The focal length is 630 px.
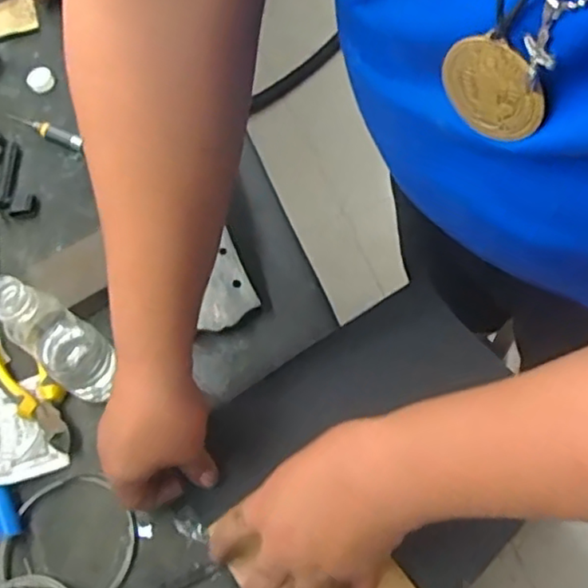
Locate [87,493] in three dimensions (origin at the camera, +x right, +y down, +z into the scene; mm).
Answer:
(-178, 171, 541)

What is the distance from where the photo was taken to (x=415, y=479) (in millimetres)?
351

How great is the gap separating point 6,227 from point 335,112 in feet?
3.232

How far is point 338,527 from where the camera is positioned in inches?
15.47

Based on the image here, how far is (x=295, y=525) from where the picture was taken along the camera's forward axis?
41.5 centimetres

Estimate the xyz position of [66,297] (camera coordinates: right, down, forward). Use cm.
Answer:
(-21.7, 0.4, 60.3)

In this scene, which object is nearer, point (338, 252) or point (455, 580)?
point (455, 580)

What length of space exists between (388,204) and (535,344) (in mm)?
962

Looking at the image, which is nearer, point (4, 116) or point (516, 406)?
point (516, 406)

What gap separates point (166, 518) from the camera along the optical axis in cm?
50.7

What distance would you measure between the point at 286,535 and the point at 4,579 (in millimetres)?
254

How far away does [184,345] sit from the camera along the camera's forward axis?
0.432m

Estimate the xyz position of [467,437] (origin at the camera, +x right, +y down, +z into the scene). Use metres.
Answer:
(0.091, 0.075, 0.332)

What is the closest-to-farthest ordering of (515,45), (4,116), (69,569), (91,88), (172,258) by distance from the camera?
(515,45)
(91,88)
(172,258)
(69,569)
(4,116)

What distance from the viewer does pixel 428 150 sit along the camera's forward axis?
1.092 feet

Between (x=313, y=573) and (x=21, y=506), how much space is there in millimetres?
276

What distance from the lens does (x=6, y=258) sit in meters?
0.683

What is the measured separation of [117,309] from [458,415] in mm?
224

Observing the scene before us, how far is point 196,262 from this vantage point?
419 mm

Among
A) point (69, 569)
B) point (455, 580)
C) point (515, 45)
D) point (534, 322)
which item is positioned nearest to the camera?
point (515, 45)

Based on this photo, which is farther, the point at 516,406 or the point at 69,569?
the point at 69,569

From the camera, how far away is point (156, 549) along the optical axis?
0.505 m

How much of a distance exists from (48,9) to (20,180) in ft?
1.015
